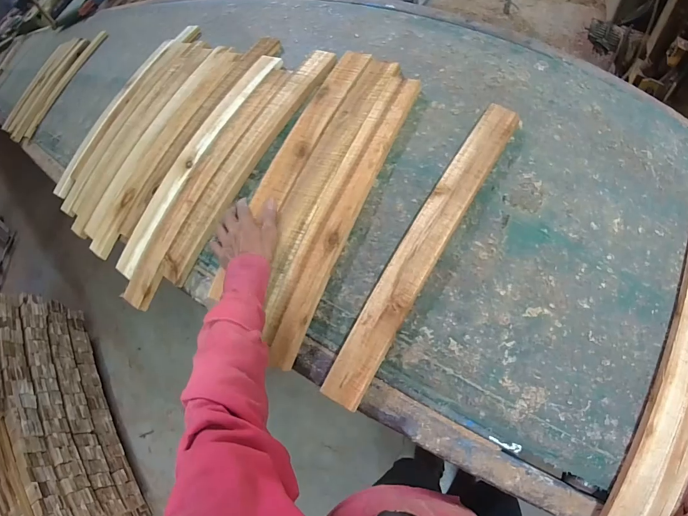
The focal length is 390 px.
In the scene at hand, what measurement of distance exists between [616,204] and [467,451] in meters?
0.439

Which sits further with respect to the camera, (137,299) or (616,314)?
(137,299)

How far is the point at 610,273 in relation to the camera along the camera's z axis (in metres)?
0.457

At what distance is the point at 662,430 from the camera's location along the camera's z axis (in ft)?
1.126

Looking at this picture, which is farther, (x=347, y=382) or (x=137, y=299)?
(x=137, y=299)

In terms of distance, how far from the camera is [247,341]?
0.419 meters

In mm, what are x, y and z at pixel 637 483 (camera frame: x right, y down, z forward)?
(381, 287, 329)

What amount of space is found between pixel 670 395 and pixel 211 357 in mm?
585

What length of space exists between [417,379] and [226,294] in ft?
0.881

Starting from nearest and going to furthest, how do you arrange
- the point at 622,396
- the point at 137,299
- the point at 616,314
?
the point at 622,396
the point at 616,314
the point at 137,299

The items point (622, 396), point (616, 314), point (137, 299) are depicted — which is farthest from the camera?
point (137, 299)

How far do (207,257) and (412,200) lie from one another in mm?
347

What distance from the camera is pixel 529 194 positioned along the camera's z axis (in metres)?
0.527

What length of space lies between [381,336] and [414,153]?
0.296 metres

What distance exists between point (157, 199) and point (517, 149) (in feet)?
2.091

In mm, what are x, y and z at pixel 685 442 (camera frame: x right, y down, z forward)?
(469, 241, 327)

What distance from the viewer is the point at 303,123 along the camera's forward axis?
63.6 cm

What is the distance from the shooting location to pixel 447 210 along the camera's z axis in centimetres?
52.1

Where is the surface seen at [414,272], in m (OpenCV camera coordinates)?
(0.093, 0.019, 0.503)

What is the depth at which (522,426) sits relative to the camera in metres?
0.426

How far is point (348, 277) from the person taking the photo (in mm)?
554

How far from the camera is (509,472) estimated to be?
1.356ft
